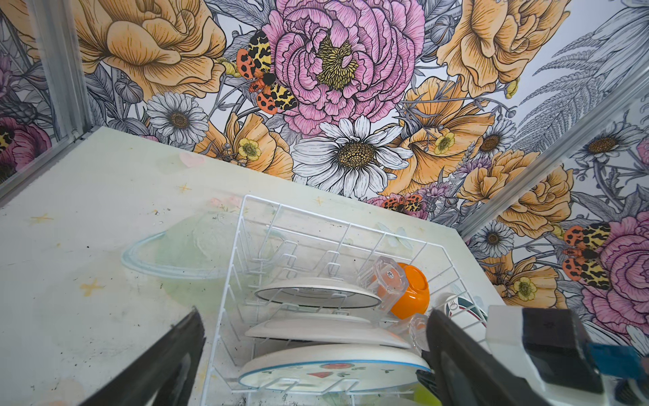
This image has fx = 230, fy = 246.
Of the spot at 484,141 and the spot at 273,106, is the latter farther from the camera? Reply YES or NO.
NO

For my depth test, please say which of the spot at 130,247 and the spot at 141,110 is the farther object.
That's the spot at 141,110.

What's the distance from my viewpoint to the spot at 363,53?
About 0.489 m.

How far away from the viewer does the spot at 410,255 sit?
The spot at 410,255 sits about 0.643 m away.

Estimate the distance from the camera to the spot at 203,234.
That's 0.424 m.

